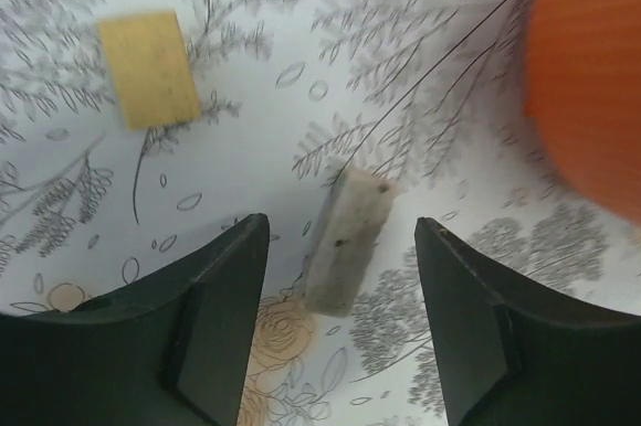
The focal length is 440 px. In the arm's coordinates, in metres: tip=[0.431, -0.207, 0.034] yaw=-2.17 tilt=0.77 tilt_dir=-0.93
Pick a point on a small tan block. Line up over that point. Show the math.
Small tan block: pixel (144, 45)
Where the gripper would land: (337, 222)
Offset right in the picture ≈ -0.060 m
Offset up in the picture ≈ 0.057 m
Picture right, in the arm's axes = (cos(yaw), sin(yaw)) = (cos(-2.17), sin(-2.17)) = (-0.564, -0.826)
Picture up, in the arm's axes = (-sin(yaw), cos(yaw)) = (0.826, -0.564)
Move = offset right · picture right + offset up · picture up = -0.060 · (-0.564, -0.826) + 0.057 · (0.826, -0.564) = (0.081, 0.017) m
Target = tip + move = (0.431, -0.207) + (0.081, 0.017) = (0.512, -0.190) m
Distance to move = √(0.081² + 0.017²) = 0.083 m
Lined up before the move (within 0.02 m)? 0.083 ≥ 0.02, so no
